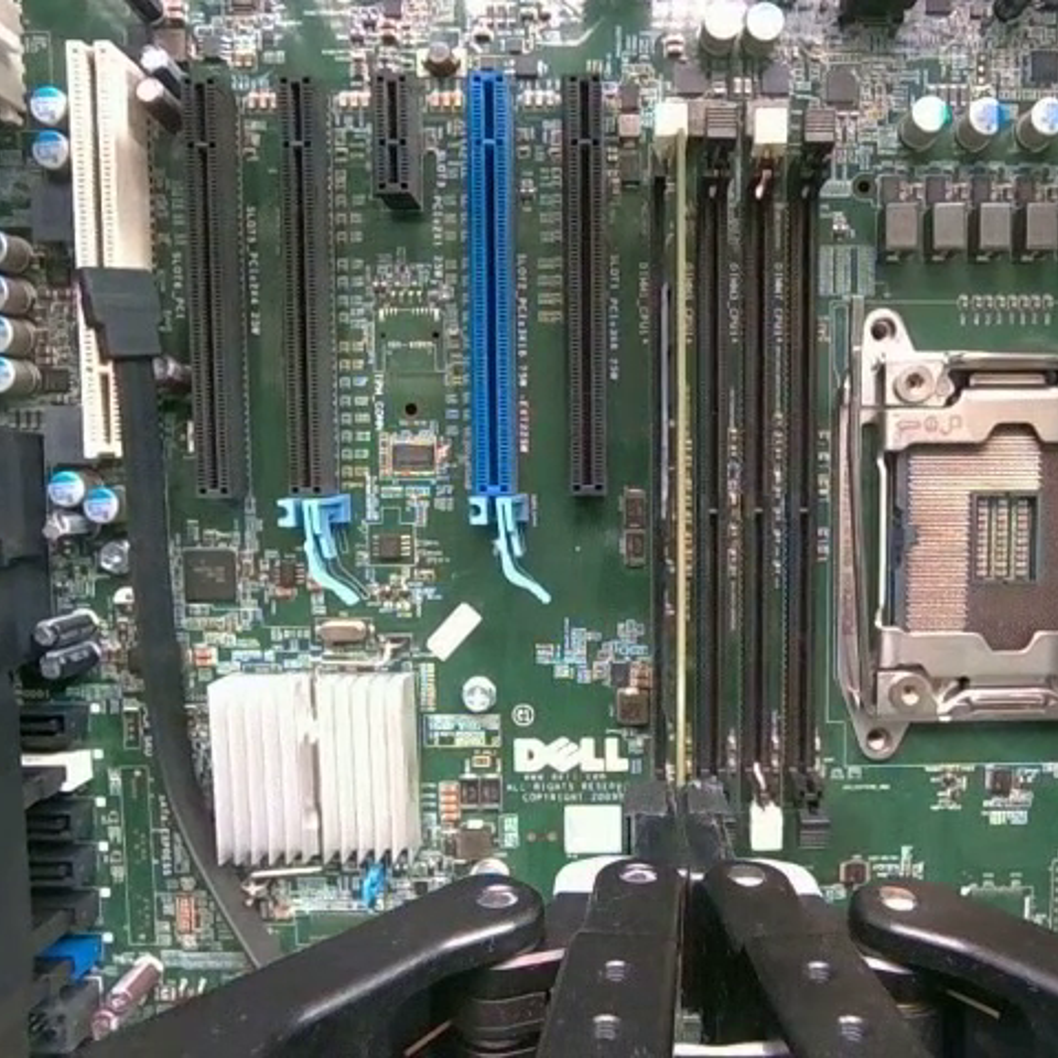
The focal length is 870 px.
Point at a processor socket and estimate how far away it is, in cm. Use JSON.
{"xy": [1001, 567], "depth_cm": 20.2}
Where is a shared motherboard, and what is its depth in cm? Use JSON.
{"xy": [845, 247], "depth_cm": 19.9}
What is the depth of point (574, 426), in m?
0.20
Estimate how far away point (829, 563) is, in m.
0.20
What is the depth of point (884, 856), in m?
0.21
